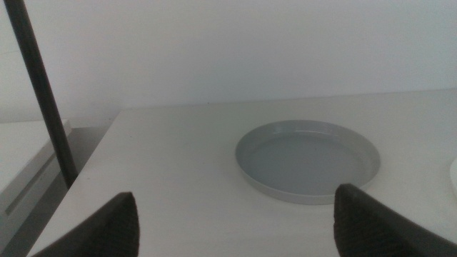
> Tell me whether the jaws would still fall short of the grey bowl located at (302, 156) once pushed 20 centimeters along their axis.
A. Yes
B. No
A. Yes
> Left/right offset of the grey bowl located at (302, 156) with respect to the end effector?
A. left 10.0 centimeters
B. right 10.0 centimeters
B. right 10.0 centimeters
